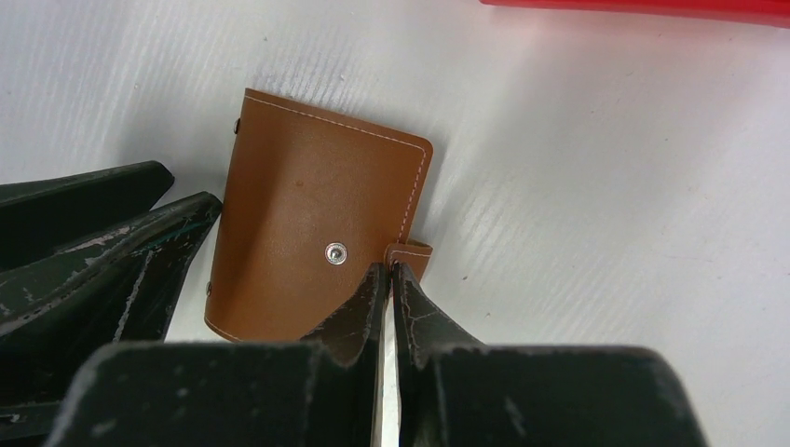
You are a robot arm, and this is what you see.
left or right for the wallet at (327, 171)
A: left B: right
A: left
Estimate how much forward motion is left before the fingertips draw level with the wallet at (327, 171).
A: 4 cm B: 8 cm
A: 4 cm
